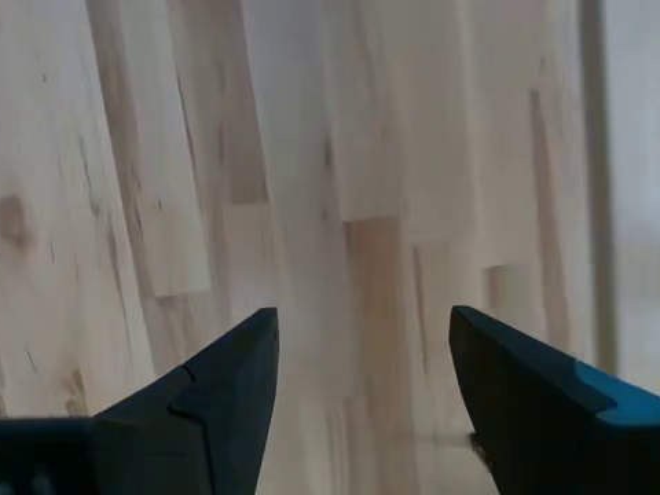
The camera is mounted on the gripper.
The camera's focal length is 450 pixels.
Range to the shelf @ (360, 359)?
Options: 46 cm | 30 cm
Answer: 30 cm
Pixel (642, 90) and pixel (491, 282): how much farther off is the second one?
Options: 8 cm | 4 cm | 33 cm | 16 cm
Answer: 16 cm
Quick one: depth of pixel (61, 156)?
Options: 43 cm | 16 cm | 26 cm
Answer: 26 cm
